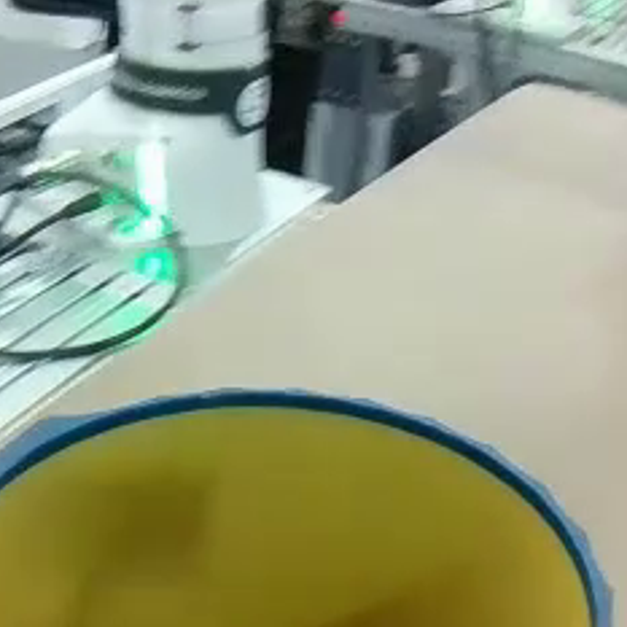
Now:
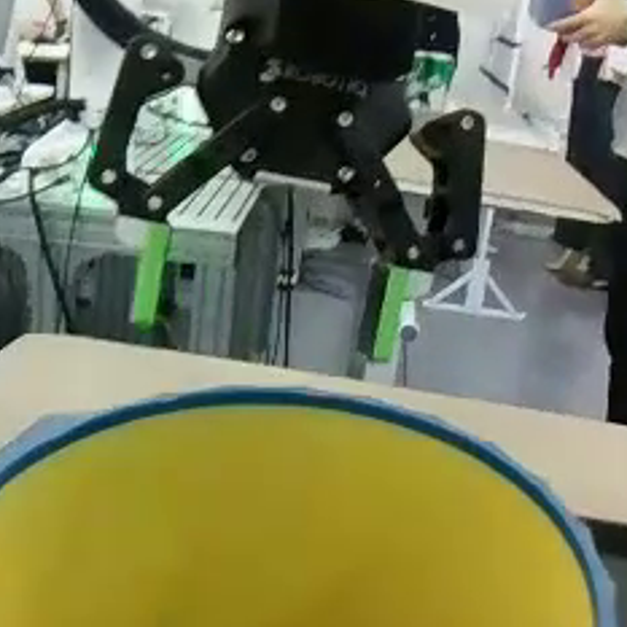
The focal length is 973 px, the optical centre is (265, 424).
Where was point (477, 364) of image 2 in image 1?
out of view
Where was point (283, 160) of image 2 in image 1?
out of view
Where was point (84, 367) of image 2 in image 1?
[585, 112]
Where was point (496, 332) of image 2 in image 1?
out of view
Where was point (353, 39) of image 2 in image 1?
out of view
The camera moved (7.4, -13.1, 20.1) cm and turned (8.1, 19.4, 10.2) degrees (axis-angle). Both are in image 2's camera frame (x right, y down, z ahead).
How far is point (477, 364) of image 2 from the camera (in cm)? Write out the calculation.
In image 1: out of view, so can't triangulate
Depth: about 302.8 cm
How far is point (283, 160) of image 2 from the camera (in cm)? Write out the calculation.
In image 1: out of view, so can't triangulate
Depth: about 35.2 cm
